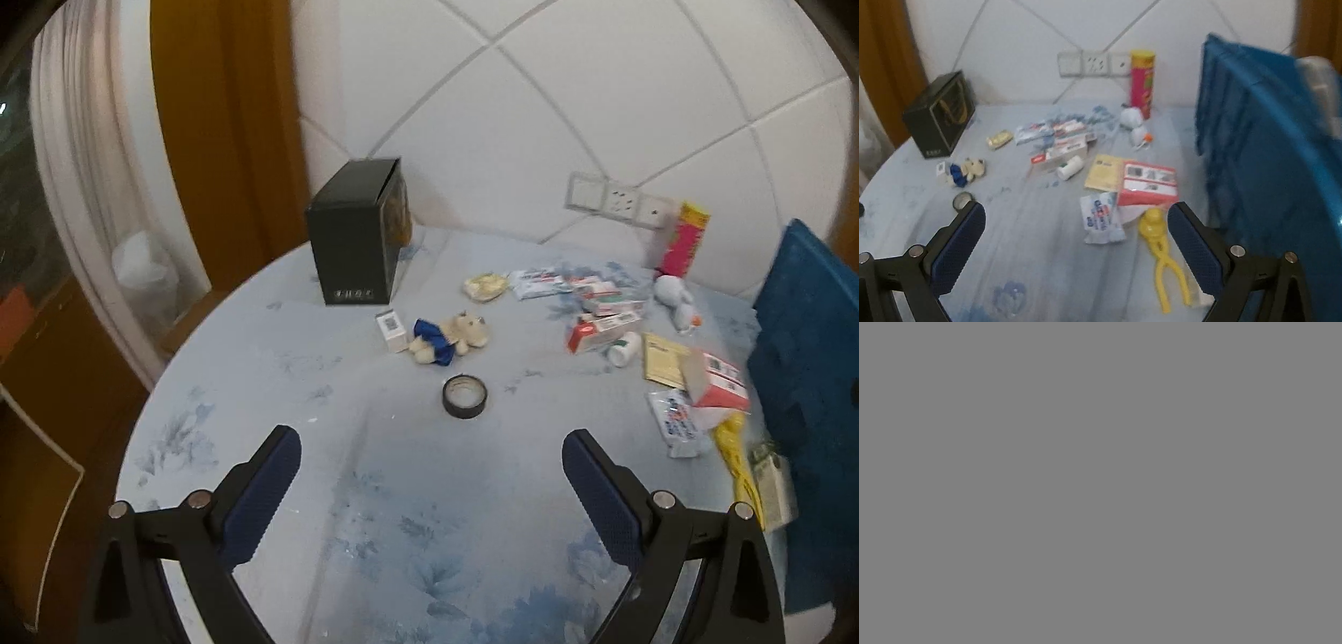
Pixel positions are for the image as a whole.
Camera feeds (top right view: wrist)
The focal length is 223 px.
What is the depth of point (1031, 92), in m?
0.79
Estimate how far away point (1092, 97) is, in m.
0.76
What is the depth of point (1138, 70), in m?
0.56
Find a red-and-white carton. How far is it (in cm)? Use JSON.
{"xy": [1148, 186], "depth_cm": 39.1}
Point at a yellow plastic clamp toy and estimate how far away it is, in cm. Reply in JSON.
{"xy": [1159, 247], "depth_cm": 33.6}
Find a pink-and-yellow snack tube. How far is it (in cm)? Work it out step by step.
Pixel: (1143, 78)
Edges: (1130, 84), (1153, 85)
Apparent size = √((1153 − 1130)² + (85 − 84)²) = 23 px
Actual size ≈ 6.3 cm
Depth = focal length × actual size / apparent size = 223 × 6.3 / 23 = 61.1 cm
